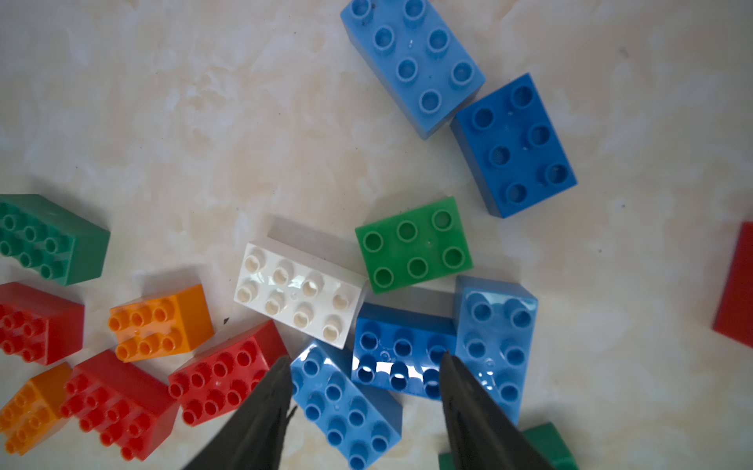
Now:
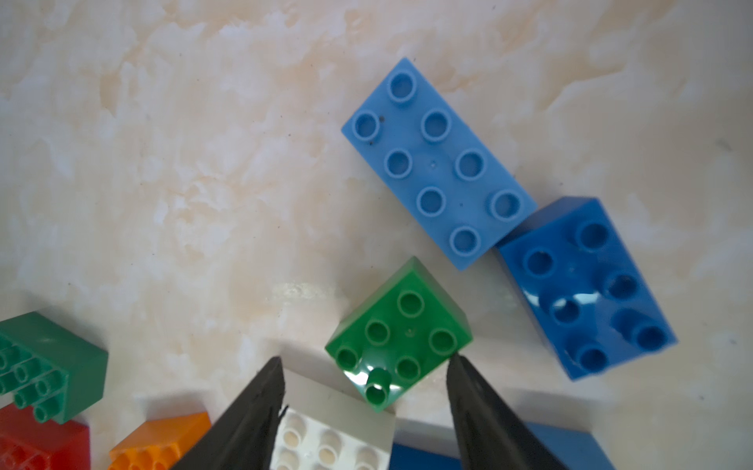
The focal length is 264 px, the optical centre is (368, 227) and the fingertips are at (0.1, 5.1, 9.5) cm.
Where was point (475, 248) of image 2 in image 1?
[437, 106]
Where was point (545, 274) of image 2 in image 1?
[487, 126]
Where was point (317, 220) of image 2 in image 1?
[314, 108]
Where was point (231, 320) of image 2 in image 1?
[230, 198]
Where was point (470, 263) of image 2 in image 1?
[433, 121]
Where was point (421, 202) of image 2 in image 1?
[398, 70]
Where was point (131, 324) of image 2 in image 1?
[135, 205]
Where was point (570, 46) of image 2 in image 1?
out of view
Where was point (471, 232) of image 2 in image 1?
[435, 93]
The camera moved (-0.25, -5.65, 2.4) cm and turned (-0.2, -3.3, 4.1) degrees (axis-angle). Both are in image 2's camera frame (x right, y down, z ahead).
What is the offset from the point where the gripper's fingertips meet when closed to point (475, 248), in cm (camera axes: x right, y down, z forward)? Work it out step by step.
Same point in image 1: (437, 106)
Lens distortion: small
Without the rotation = (437, 106) rotated by (0.2, 3.3, -4.1) degrees = (445, 98)
Shift in y = 98 - 248 = -150 px
Pixels from centre = 98 - 227 = -129 px
Depth = (focal length × move down - pixels from centre × move ahead) / shift = (264 × (-5.65) - (-129) × 2.4) / (-150) = (-1491.6 - (-309.6)) / (-150) = -1182 / (-150) = 7.9 cm
Right of the camera = (x - centre x) × depth / focal length = (475 - 368) × 7.9 / 264 = 3.2 cm
Down from the camera = (y - centre y) × depth / focal length = (248 - 227) × 7.9 / 264 = 0.6 cm
Offset = (right, down, depth) - fingertips = (3.2, 0.6, 7.9) - (0.1, 5.1, 9.5) = (3.1, -4.5, -1.6) cm
Between the fingers? no
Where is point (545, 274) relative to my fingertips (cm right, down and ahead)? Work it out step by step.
Same point in image 1: (487, 126)
Lens distortion: small
Without the rotation = (487, 126) rotated by (0.2, 3.3, -4.1) degrees = (498, 113)
Shift in y = 113 - 274 = -161 px
Pixels from centre = 113 - 227 = -114 px
Depth = (focal length × move down - pixels from centre × move ahead) / shift = (264 × (-5.65) - (-114) × 2.4) / (-161) = (-1491.6 - (-273.6)) / (-161) = -1218 / (-161) = 7.6 cm
Right of the camera = (x - centre x) × depth / focal length = (545 - 368) × 7.6 / 264 = 5.1 cm
Down from the camera = (y - centre y) × depth / focal length = (274 - 227) × 7.6 / 264 = 1.4 cm
Offset = (right, down, depth) - fingertips = (5.1, 1.4, 7.6) - (0.1, 5.1, 9.5) = (5.0, -3.7, -1.9) cm
Between the fingers? no
